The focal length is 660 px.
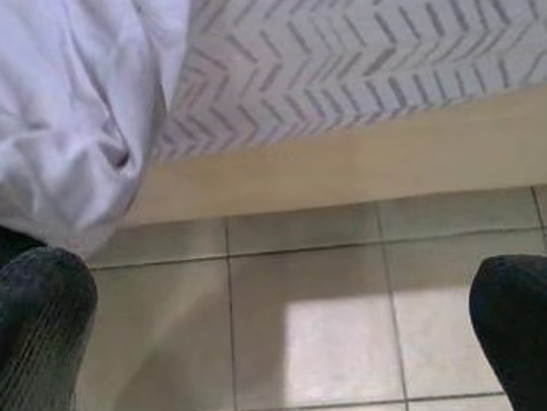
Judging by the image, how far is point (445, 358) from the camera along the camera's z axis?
2.306 feet

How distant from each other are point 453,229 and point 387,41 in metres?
0.342

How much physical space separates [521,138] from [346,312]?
26.3 centimetres

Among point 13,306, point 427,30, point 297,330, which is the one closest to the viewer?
point 13,306

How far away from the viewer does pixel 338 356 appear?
28.10 inches

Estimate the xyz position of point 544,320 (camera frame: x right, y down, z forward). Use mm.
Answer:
(34, 14, 83)

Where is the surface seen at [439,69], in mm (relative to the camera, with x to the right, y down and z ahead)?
(124, -102, 505)

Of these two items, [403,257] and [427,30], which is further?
[403,257]

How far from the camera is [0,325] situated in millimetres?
71

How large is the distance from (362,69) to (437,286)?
32.7 centimetres

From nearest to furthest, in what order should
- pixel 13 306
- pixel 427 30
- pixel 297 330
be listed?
pixel 13 306 < pixel 427 30 < pixel 297 330

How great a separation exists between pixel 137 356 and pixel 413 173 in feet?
1.193

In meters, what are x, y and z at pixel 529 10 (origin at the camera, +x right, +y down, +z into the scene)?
(0.176, -0.133, 0.463)

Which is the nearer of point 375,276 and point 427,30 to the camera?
point 427,30

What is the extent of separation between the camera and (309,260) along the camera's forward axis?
29.92 inches

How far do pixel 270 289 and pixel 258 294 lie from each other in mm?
14

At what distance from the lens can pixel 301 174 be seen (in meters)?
0.621

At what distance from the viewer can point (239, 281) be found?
75.7 centimetres

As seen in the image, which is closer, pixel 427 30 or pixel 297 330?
pixel 427 30

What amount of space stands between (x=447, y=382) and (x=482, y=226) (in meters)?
0.184

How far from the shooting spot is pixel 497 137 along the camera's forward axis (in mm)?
596

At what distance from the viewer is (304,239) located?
0.770 m

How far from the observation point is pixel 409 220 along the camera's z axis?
76.8cm
